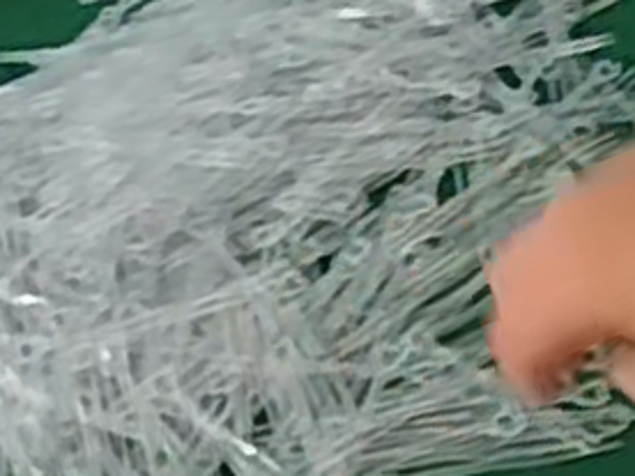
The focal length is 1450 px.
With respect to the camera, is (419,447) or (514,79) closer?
(419,447)

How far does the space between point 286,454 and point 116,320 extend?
0.089 metres

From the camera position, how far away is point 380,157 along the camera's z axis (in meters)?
0.593

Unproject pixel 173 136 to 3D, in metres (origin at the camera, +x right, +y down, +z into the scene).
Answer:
(-0.058, -0.041, 0.597)

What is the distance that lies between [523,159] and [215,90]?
5.25 inches

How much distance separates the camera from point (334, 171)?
58.6 cm

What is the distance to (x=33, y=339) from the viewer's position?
0.541 metres

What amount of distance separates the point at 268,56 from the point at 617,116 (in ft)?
0.501

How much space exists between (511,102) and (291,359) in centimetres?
15.9

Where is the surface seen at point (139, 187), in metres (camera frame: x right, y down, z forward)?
(-0.069, -0.020, 0.580)

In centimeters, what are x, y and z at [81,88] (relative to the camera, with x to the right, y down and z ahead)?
(-10.0, -6.4, 63.2)

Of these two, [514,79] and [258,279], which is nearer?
[258,279]

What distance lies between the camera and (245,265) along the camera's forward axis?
558mm

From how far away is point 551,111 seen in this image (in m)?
0.599

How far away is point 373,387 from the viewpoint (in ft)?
1.679

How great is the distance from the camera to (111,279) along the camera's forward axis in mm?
558

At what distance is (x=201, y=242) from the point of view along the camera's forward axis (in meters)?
0.566

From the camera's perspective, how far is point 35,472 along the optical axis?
51.0cm

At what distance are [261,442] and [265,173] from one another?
0.126m

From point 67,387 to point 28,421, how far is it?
0.057 feet

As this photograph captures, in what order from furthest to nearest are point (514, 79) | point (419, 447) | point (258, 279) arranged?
point (514, 79), point (258, 279), point (419, 447)

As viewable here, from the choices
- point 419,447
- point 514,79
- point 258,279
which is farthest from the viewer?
point 514,79
